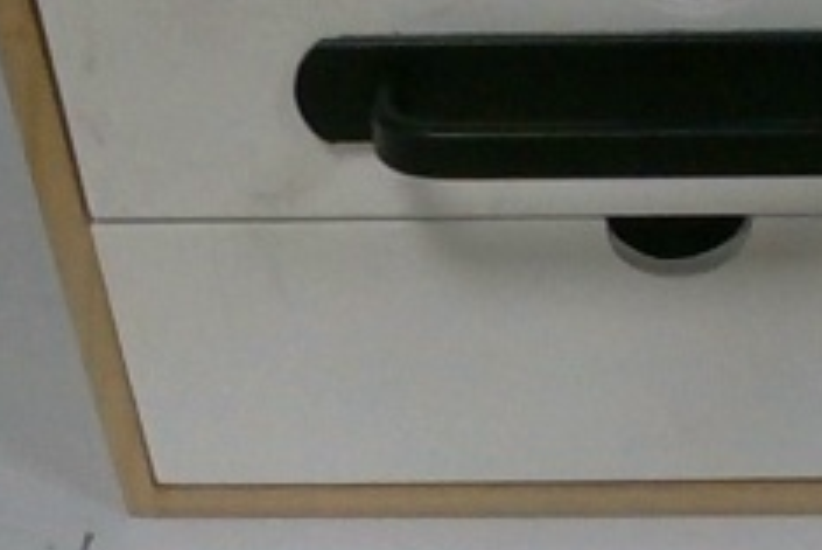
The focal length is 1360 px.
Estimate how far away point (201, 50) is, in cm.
33.8
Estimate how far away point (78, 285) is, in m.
0.380
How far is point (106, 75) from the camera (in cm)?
33.4
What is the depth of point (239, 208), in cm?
36.3
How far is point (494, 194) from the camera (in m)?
0.361
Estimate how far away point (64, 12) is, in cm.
33.5
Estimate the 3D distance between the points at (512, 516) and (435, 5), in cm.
16.9
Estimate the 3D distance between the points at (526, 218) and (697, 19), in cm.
7.2
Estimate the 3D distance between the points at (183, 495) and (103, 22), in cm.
16.3
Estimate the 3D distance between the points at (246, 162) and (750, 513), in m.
0.195
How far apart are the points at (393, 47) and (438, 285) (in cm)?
7.6
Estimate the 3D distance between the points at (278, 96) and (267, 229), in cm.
4.3
